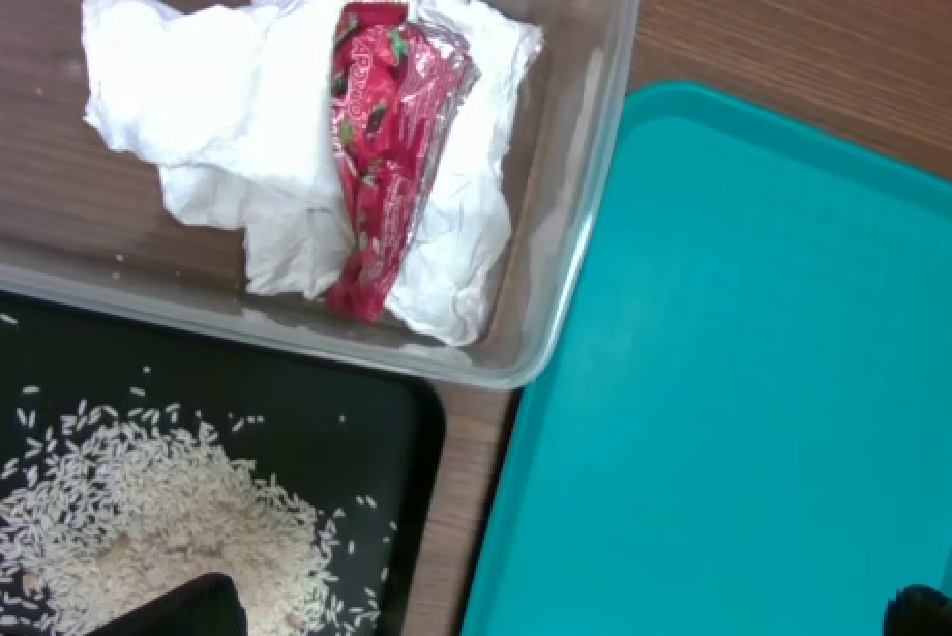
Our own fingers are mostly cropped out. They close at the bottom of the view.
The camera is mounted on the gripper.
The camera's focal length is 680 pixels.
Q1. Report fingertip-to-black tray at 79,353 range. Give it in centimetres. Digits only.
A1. 29.8

